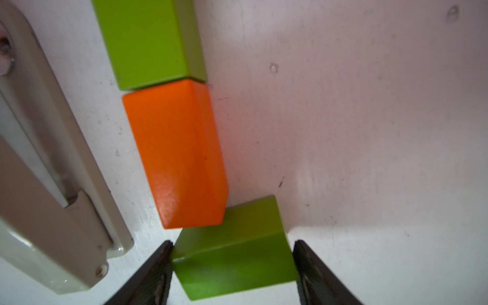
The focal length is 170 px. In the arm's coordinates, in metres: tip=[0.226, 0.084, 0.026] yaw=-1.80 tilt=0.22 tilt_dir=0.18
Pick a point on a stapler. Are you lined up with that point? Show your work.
Stapler: pixel (52, 211)
Going straight down, the gripper lands at: (237, 249)
Gap right in the image ≈ -0.095 m
Gap up in the image ≈ 0.023 m
Image right, in the arm's axes = (cos(yaw), sin(yaw)) = (cos(-1.80), sin(-1.80)) = (-0.227, -0.974)
Image up, in the arm's axes = (-sin(yaw), cos(yaw)) = (0.974, -0.227)
Move = gap right × image right + gap up × image up = -0.095 × (-0.227, -0.974) + 0.023 × (0.974, -0.227) = (0.044, 0.087) m
New position = tip + move = (0.226, 0.084) + (0.044, 0.087) = (0.270, 0.171) m
Distance to move = √(0.044² + 0.087²) = 0.097 m
Lined up (within 0.02 m)? 0.097 ≥ 0.02, so no
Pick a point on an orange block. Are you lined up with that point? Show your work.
Orange block: pixel (179, 158)
Going straight down, the gripper lands at: (237, 249)
Gap right in the image ≈ -0.024 m
Gap up in the image ≈ 0.053 m
Image right, in the arm's axes = (cos(yaw), sin(yaw)) = (cos(-1.80), sin(-1.80)) = (-0.227, -0.974)
Image up, in the arm's axes = (-sin(yaw), cos(yaw)) = (0.974, -0.227)
Move = gap right × image right + gap up × image up = -0.024 × (-0.227, -0.974) + 0.053 × (0.974, -0.227) = (0.057, 0.011) m
New position = tip + move = (0.226, 0.084) + (0.057, 0.011) = (0.283, 0.095) m
Distance to move = √(0.057² + 0.011²) = 0.058 m
Lined up (within 0.02 m)? 0.058 ≥ 0.02, so no
